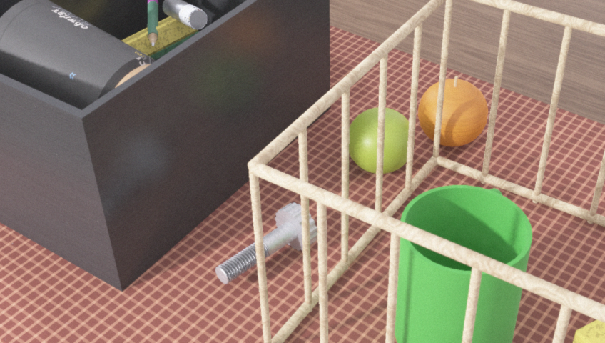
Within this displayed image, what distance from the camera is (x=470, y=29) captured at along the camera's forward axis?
103.48 inches

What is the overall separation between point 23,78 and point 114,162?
121 mm

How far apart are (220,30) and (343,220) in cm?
17.6

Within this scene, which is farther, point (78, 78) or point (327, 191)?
point (78, 78)

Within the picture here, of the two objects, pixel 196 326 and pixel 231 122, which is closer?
pixel 196 326

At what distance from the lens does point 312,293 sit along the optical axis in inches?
26.23

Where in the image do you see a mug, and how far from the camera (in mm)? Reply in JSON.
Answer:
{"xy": [447, 289], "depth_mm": 558}

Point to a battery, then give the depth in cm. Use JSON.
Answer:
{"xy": [185, 13], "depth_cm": 76.2}

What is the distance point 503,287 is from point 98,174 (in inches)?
11.42

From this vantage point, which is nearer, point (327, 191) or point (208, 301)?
point (327, 191)

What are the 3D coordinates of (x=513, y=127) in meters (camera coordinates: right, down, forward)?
(0.206, -0.043, 0.838)

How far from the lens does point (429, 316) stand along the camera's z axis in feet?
1.910

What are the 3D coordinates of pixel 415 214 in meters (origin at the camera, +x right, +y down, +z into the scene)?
(0.080, 0.031, 0.608)

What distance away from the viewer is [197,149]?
2.306 feet

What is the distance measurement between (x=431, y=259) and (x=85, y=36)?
12.54 inches

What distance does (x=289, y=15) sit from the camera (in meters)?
0.746

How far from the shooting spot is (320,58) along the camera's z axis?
81.9cm

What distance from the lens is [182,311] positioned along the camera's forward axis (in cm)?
66.7

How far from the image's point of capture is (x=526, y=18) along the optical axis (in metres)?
2.672
